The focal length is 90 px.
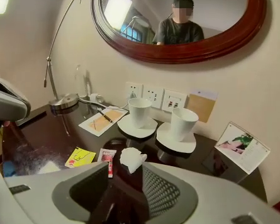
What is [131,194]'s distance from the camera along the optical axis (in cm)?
16.0

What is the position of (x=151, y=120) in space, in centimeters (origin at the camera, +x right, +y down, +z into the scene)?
(4.7, 3.5, 39.3)

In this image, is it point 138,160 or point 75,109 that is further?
point 75,109

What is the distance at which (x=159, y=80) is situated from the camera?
0.377 m

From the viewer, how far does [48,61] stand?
0.343m

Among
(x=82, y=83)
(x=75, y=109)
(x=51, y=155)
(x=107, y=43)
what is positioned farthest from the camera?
(x=82, y=83)

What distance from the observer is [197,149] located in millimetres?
292

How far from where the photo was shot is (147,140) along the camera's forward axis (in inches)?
12.24

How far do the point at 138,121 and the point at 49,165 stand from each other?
30.4 cm

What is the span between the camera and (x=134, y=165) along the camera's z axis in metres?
0.205

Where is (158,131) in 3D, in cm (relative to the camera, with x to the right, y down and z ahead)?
(6.6, 7.1, 33.8)

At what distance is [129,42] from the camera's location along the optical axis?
0.345 meters

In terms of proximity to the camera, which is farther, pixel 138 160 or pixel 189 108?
pixel 189 108

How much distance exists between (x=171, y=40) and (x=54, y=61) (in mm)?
1103

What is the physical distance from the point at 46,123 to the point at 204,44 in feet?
2.228

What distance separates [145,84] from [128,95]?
10.3cm

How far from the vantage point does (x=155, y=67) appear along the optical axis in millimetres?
364
